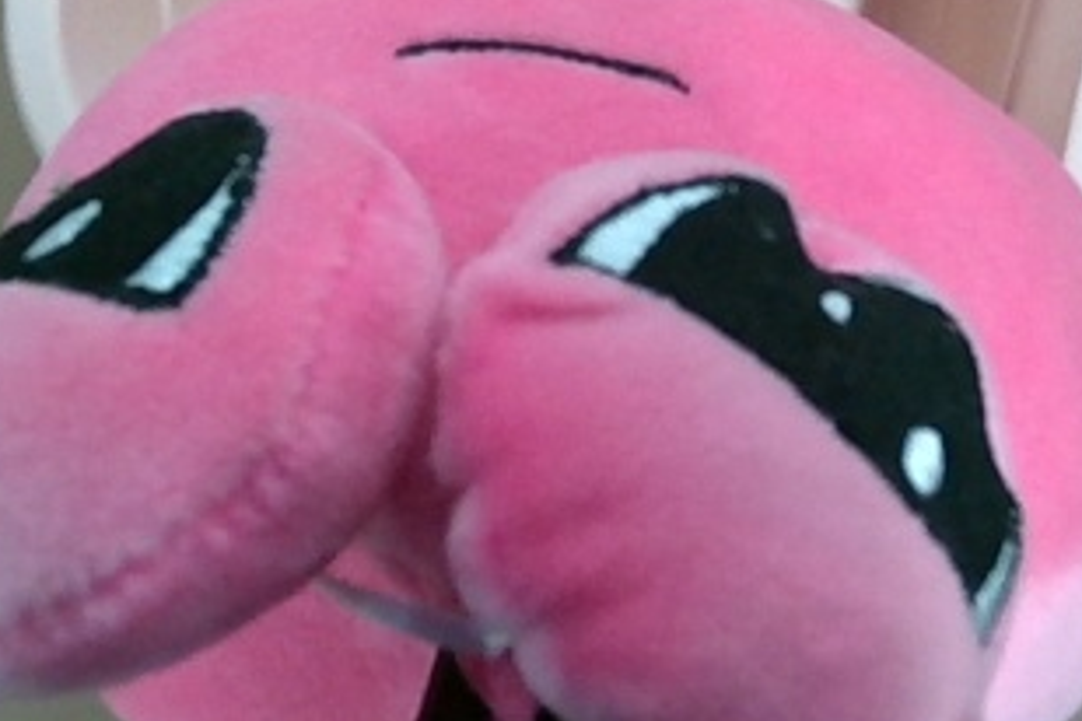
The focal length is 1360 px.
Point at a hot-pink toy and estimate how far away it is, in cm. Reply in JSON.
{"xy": [555, 306], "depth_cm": 10.0}
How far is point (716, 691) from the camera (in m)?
0.090
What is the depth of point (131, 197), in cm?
10.6
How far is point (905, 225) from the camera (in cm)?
13.4
